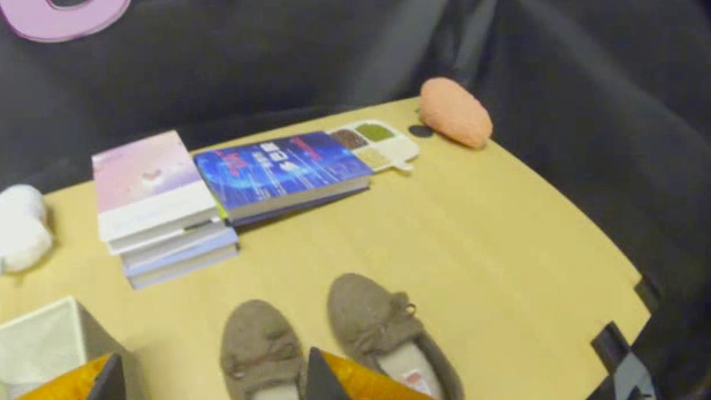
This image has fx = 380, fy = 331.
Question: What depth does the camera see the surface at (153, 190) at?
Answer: ~46.8 cm.

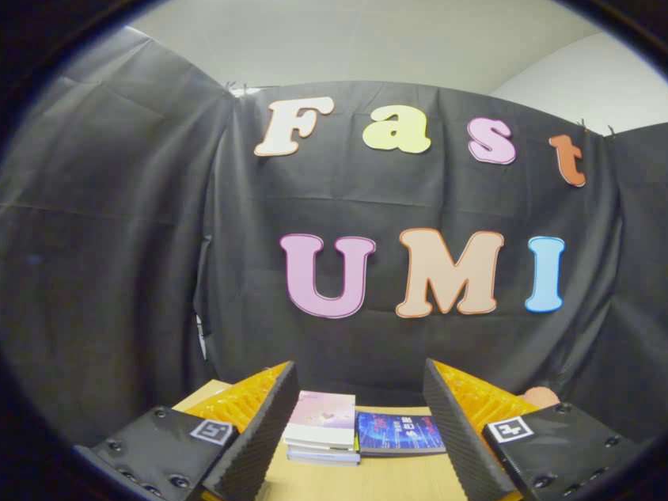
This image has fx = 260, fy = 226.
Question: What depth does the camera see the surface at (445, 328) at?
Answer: ~75.9 cm.

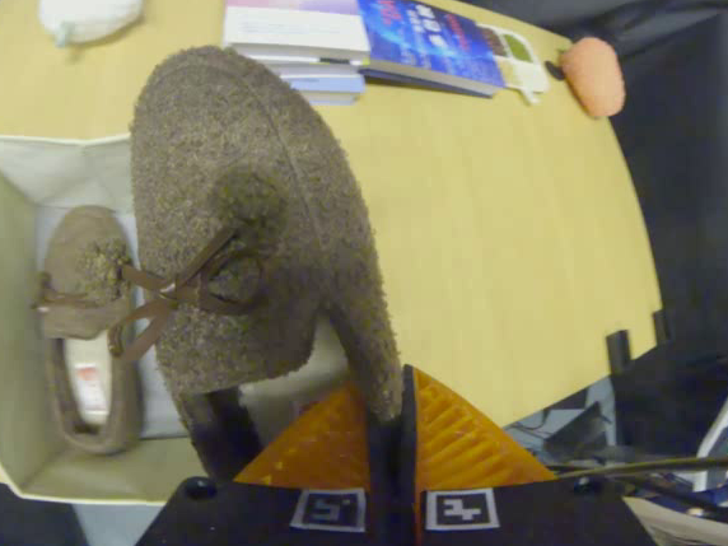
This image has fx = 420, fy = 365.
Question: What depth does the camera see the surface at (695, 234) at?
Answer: ~104.5 cm.

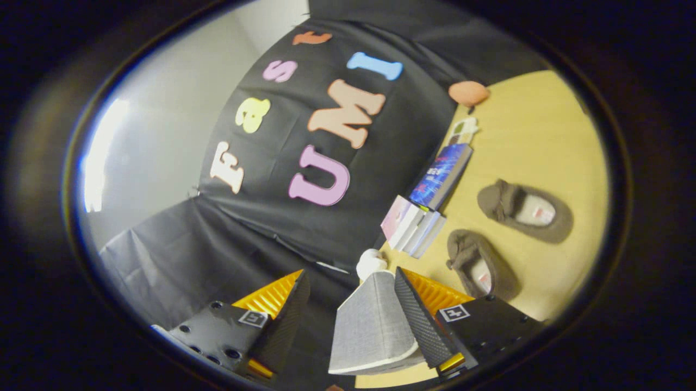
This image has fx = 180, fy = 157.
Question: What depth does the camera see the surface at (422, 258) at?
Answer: ~49.4 cm.

